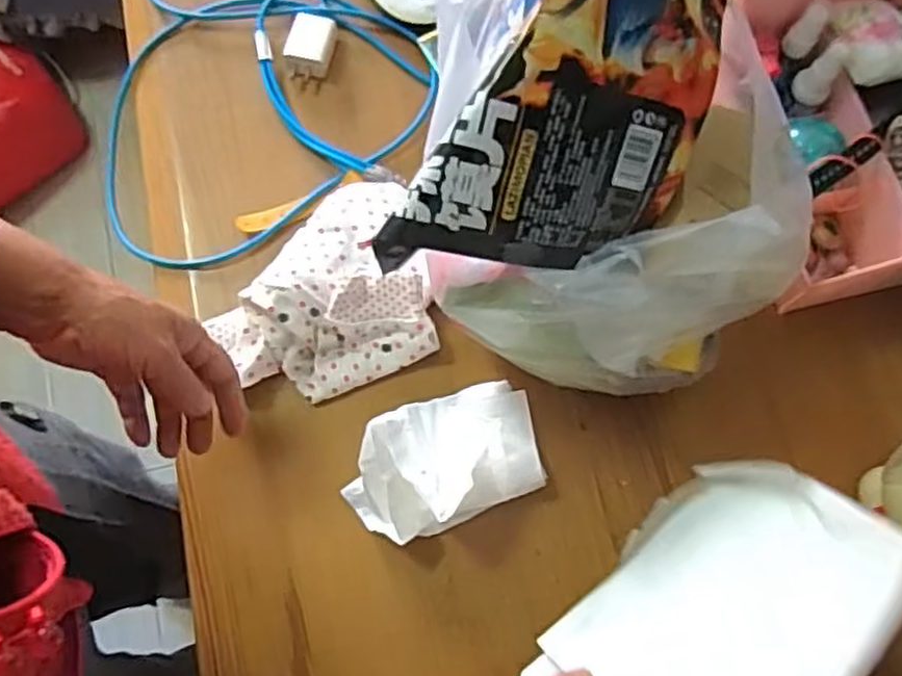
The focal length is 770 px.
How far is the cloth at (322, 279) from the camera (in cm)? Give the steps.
Edge pixels: (215, 340), (423, 256)
True size ≈ 17.6 cm
Size in the image = sqrt((423 - 215)^2 + (340 - 256)^2) = 224 px
Distance from the camera = focal length * true size / size in the image = 770 * 17.6 / 224 = 60.5 cm
